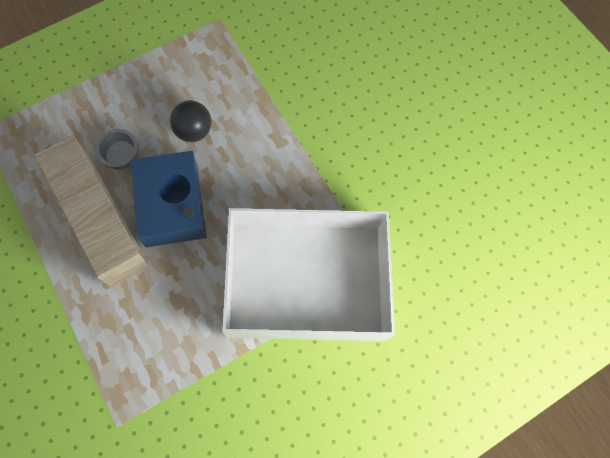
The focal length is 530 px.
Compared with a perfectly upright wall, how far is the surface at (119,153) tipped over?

Approximately 90°

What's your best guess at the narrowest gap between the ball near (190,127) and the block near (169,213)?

Approximately 2 cm

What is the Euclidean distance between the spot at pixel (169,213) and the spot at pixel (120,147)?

Approximately 14 cm

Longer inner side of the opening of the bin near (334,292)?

Approximately 19 cm

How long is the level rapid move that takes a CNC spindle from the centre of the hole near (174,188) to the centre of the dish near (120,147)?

Approximately 11 cm

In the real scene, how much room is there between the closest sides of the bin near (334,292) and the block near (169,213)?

Approximately 3 cm

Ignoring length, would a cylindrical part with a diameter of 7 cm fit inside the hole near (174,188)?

No

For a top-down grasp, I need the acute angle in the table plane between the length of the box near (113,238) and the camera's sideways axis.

Approximately 57°

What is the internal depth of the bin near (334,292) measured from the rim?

Approximately 6 cm

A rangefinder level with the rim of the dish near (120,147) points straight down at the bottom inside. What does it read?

Approximately 2 cm

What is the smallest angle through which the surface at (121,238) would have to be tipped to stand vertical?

Approximately 89°

